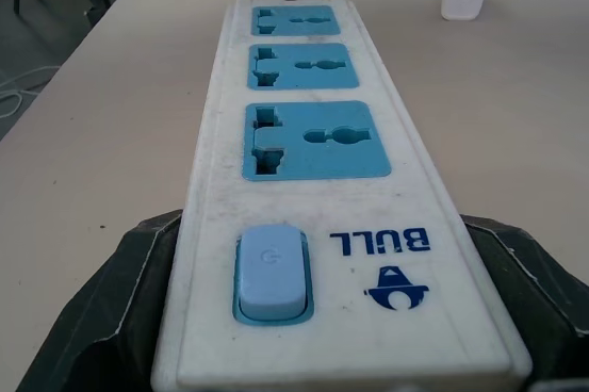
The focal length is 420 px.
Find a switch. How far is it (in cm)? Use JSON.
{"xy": [272, 277], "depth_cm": 6.7}
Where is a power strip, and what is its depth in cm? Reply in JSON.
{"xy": [331, 282], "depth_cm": 7.0}
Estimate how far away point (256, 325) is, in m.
0.065
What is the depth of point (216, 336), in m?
0.063
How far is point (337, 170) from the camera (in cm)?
9.2
